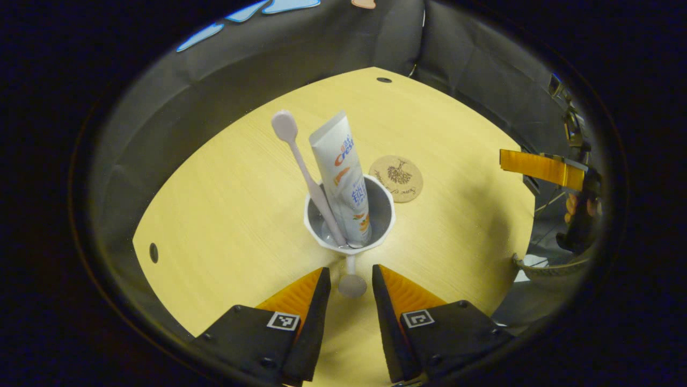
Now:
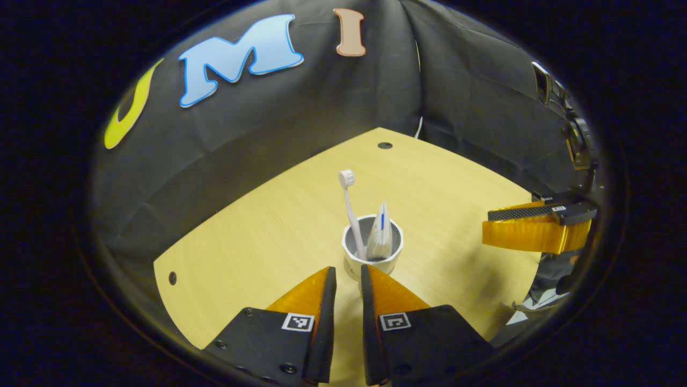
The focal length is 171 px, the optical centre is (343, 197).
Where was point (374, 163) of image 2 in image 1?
[373, 94]
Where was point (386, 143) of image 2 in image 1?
[385, 78]
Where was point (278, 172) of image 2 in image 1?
[269, 100]
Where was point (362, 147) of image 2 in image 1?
[359, 79]
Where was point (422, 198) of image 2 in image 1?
[430, 127]
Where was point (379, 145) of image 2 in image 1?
[377, 79]
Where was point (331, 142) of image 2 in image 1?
[328, 74]
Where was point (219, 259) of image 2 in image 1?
[204, 200]
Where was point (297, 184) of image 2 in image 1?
[294, 108]
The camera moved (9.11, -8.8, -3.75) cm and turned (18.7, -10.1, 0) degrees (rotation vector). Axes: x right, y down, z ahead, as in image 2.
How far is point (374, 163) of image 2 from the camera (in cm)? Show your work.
Same point in image 1: (373, 94)
Lens distortion: too large to triangulate
Estimated depth ~ 56.6 cm
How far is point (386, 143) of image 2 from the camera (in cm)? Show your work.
Same point in image 1: (385, 78)
Lens distortion: too large to triangulate
Estimated depth ~ 67.2 cm
